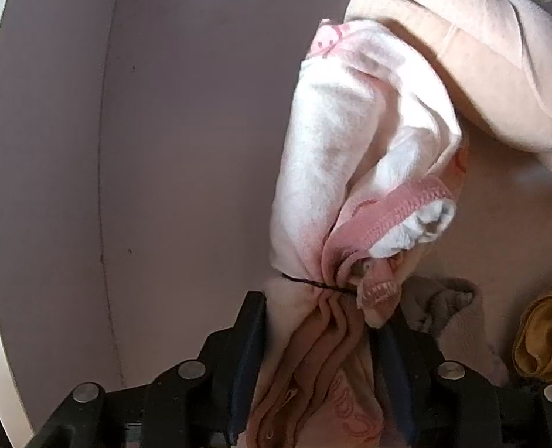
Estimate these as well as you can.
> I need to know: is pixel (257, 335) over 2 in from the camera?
yes
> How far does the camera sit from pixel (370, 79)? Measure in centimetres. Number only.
9.4
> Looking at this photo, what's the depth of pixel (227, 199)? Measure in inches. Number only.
6.2
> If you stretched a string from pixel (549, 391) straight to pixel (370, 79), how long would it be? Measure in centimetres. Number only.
9.6
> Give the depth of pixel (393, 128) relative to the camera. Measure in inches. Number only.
3.8
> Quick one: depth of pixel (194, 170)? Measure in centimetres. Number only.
15.6
